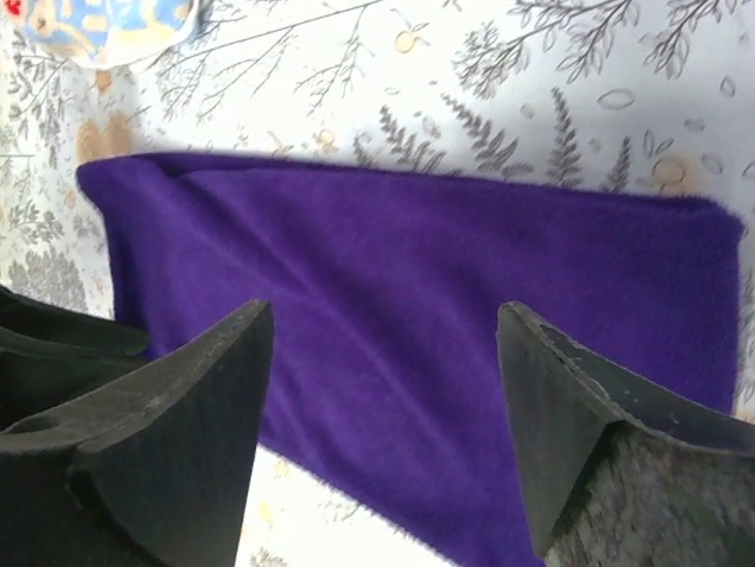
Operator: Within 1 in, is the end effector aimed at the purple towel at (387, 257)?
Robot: No.
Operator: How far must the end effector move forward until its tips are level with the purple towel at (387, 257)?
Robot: Roughly 2.7 in.
